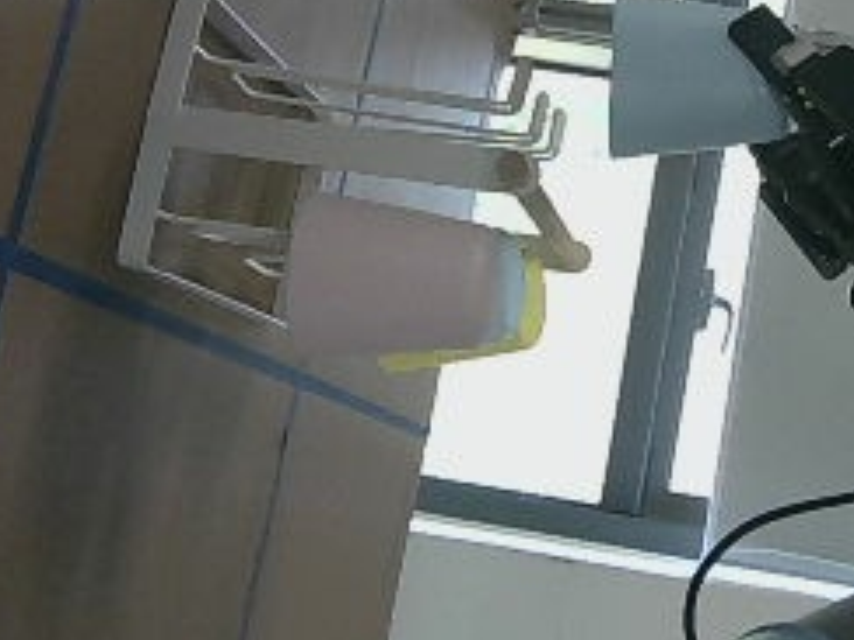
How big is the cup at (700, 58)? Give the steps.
Physical span ≈ 6.8 cm
Opposite edges: (700, 5), (700, 148)
Span in the image = 148 − 5 = 143 px
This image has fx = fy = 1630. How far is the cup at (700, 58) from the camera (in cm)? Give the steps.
Depth = focal length × physical span / span in the image = 1630 × 6.8 / 143 = 77.5 cm
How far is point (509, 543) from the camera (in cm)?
250.1
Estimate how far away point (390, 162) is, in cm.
71.4
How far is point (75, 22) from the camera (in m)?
0.648
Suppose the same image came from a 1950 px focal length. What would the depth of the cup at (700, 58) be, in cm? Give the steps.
Depth = focal length × physical span / span in the image = 1950 × 6.8 / 143 = 92.7 cm
